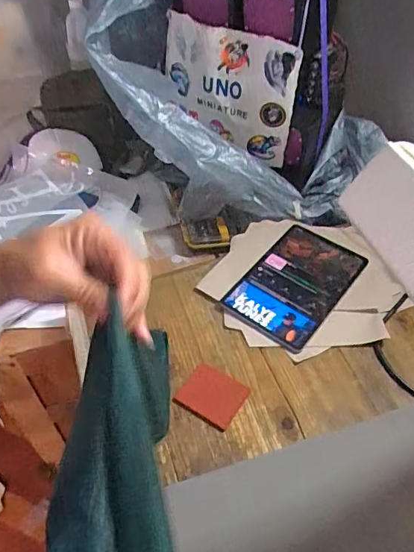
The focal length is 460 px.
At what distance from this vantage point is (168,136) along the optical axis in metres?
0.877

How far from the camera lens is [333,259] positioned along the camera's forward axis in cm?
85.7

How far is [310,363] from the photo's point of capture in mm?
726

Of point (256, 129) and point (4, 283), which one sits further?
point (256, 129)

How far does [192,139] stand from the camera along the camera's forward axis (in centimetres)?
88.5

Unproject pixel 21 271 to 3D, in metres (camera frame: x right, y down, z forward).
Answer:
(-0.135, -0.003, 0.335)

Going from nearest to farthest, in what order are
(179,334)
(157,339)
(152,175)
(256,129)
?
(157,339) < (179,334) < (256,129) < (152,175)

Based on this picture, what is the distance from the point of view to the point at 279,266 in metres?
0.856

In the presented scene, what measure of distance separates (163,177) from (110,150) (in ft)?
0.489

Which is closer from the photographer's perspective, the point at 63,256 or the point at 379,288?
the point at 63,256

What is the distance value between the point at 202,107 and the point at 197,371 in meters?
0.556

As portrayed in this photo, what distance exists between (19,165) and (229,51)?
0.570 meters

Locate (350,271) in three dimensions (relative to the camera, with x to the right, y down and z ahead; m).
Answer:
(0.259, -0.007, 0.838)

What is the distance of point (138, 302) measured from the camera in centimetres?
33.0

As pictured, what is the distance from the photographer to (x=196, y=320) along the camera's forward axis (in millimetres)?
797

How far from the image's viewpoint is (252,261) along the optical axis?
0.860 meters

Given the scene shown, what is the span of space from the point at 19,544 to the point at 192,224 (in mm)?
951

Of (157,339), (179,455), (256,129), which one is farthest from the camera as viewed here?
(256,129)

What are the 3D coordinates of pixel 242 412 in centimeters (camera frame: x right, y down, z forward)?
(5.2, 20.1, 67.8)

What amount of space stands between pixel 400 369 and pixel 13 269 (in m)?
0.612

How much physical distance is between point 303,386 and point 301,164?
50.0 centimetres

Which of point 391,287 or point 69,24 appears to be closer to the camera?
point 391,287

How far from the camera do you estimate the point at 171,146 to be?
894 mm
